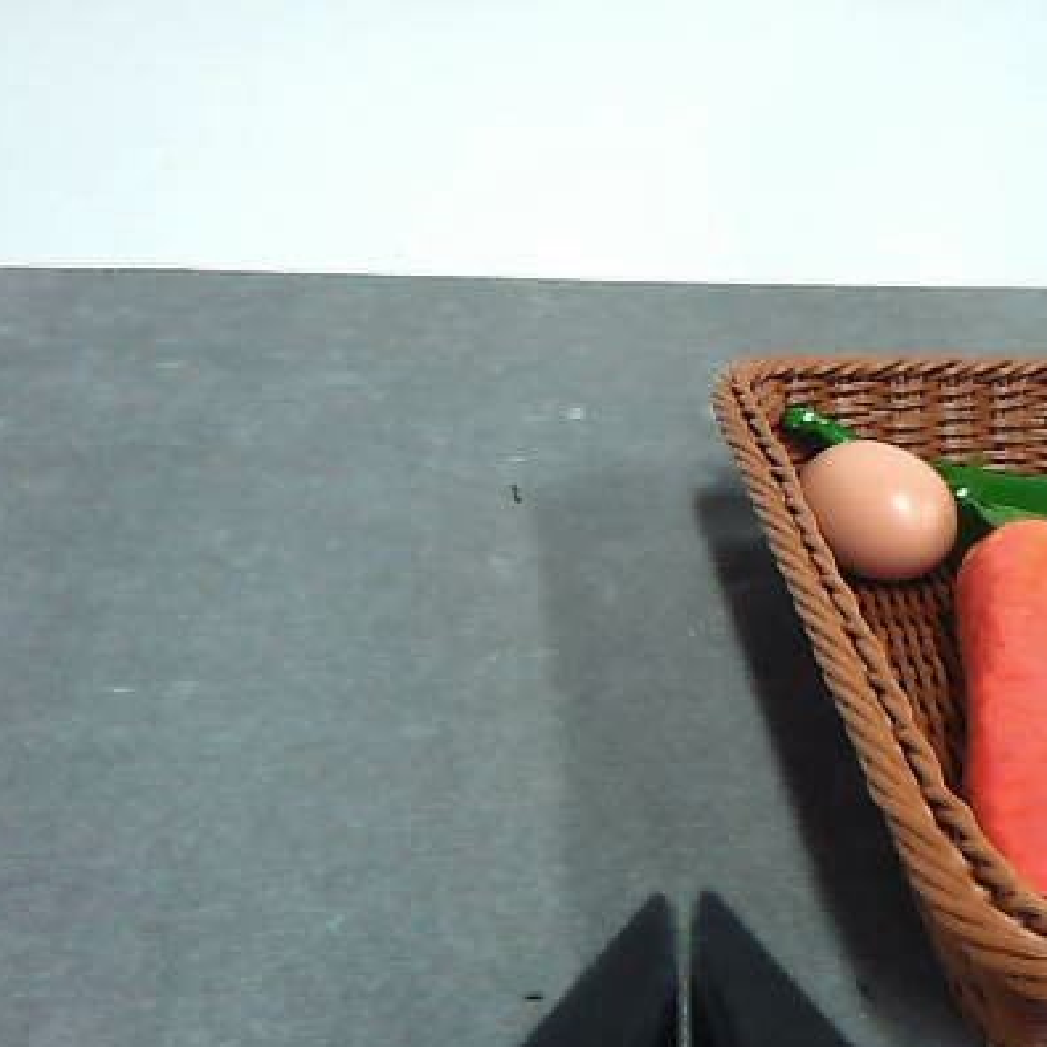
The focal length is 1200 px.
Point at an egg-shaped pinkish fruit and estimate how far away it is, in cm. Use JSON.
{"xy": [878, 507], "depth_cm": 39.0}
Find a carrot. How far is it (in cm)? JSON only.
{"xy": [1027, 687], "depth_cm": 30.6}
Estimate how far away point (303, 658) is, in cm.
37.7
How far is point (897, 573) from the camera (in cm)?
39.9
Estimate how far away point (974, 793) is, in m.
0.29
